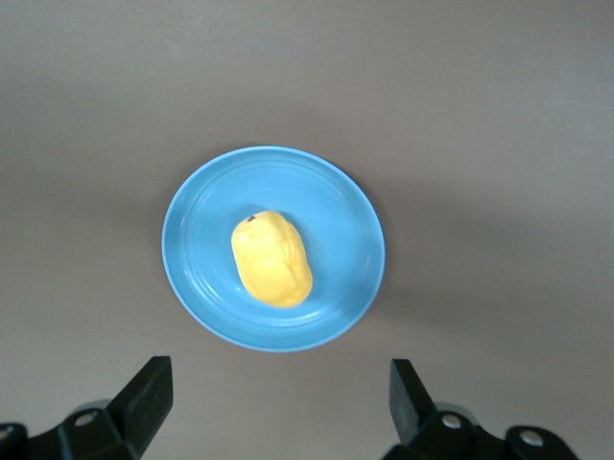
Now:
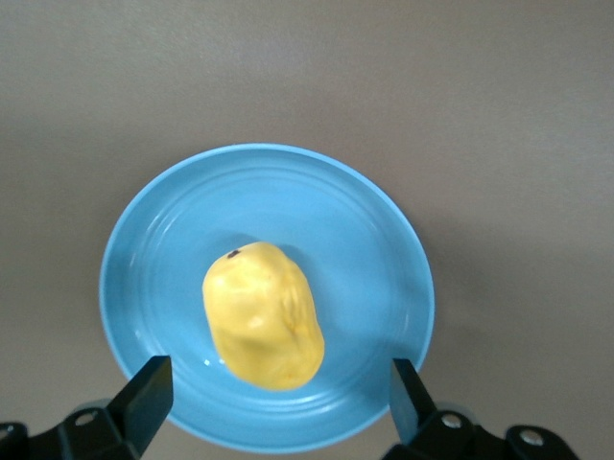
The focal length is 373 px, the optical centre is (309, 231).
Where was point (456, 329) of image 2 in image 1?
[404, 268]
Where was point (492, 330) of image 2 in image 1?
[429, 269]
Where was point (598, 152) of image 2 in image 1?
[501, 147]
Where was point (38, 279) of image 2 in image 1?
[115, 236]
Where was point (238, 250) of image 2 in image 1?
[254, 216]
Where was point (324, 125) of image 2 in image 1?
[311, 129]
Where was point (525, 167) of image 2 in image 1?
[450, 157]
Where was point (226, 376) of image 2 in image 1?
[247, 301]
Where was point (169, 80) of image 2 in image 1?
[202, 98]
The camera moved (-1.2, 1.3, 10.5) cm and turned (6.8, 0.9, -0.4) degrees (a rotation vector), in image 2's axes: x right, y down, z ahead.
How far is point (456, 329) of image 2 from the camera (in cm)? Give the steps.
In image 1: (404, 268)
Lens distortion: small
Without the rotation = (404, 268) rotated by (-6.8, -0.9, 0.4) degrees = (399, 314)
Parallax in x = 399 - 456 = -57 px
Pixels from centre = 399 - 309 = 90 px
Depth = (focal length * move right - pixels from centre * move ahead) / parallax = (373 * (-1.2) - 90 * 10.5) / (-57) = (-447.6 - 945) / (-57) = -1392.6 / (-57) = 24.4 cm
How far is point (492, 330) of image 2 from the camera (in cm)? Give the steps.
In image 1: (429, 269)
Lens distortion: small
Without the rotation = (429, 269) rotated by (-6.8, -0.9, 0.4) degrees = (424, 315)
Parallax in x = 424 - 492 = -68 px
Pixels from centre = 424 - 309 = 115 px
Depth = (focal length * move right - pixels from centre * move ahead) / parallax = (373 * (-1.2) - 115 * 10.5) / (-68) = (-447.6 - 1207.5) / (-68) = -1655.1 / (-68) = 24.3 cm
